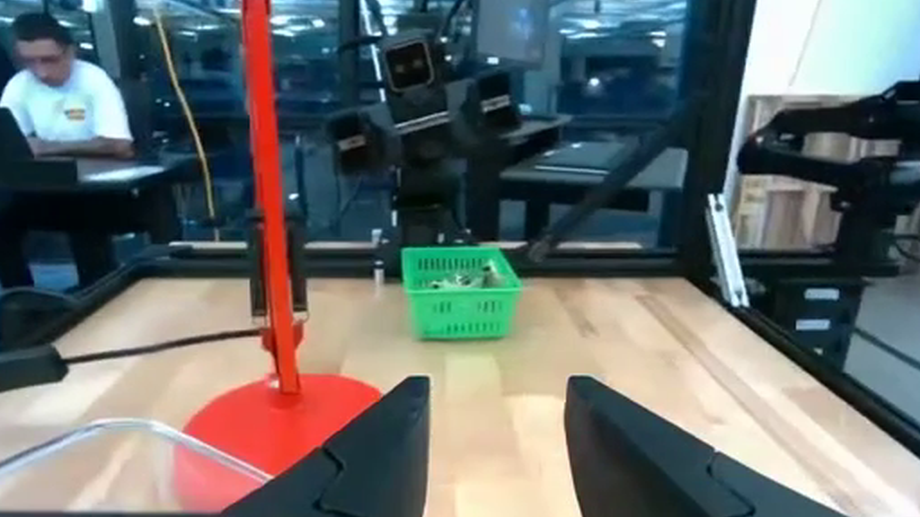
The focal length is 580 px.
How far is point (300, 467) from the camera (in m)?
0.069
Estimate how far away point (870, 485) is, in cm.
38.5
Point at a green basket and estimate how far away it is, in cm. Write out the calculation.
Position in the image: (466, 313)
Endpoints: (405, 292), (520, 292)
Size in the image = 520 - 405 = 115 px
Actual size: about 11.2 cm
Distance from the camera = focal length * actual size / size in the image = 580 * 11.2 / 115 = 56.5 cm
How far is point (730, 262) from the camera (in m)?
0.715
